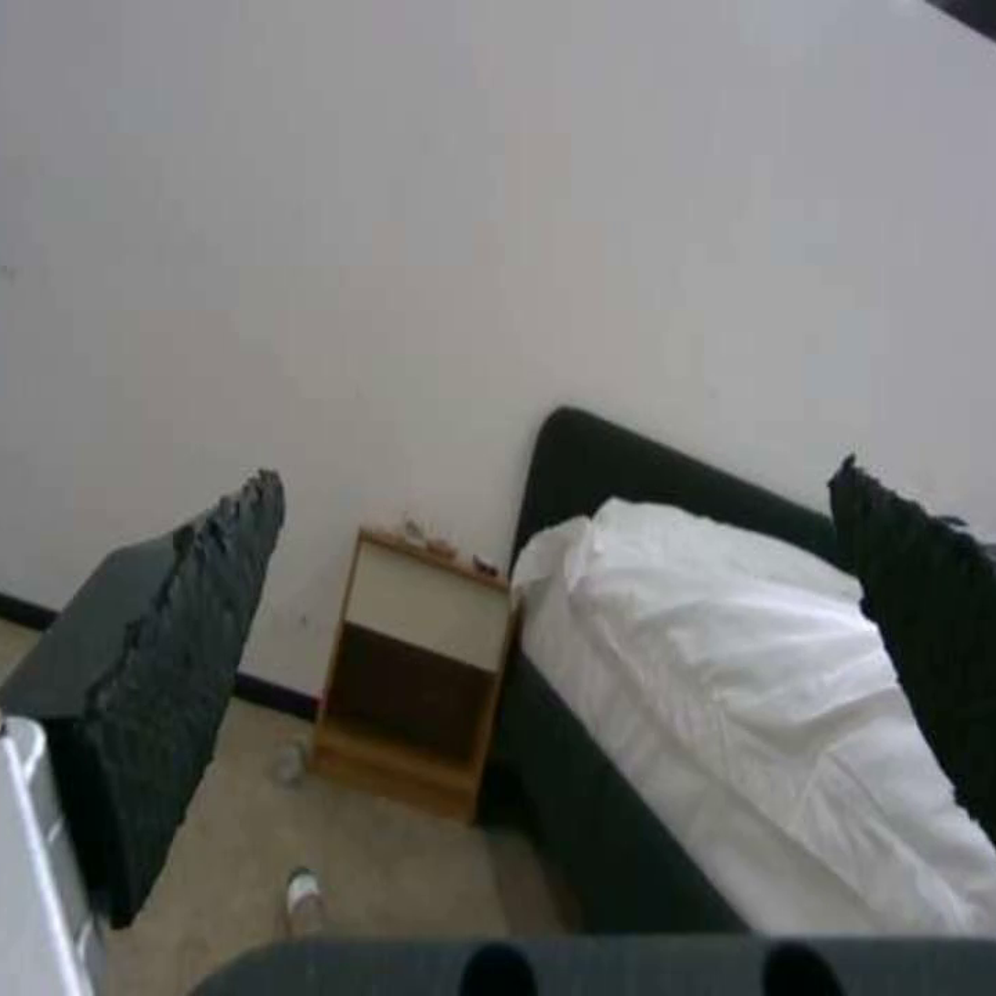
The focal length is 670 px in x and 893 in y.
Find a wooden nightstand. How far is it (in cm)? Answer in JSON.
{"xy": [423, 634], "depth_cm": 154.1}
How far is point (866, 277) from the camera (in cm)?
206.3
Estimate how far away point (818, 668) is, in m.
0.597
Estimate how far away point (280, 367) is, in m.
1.780
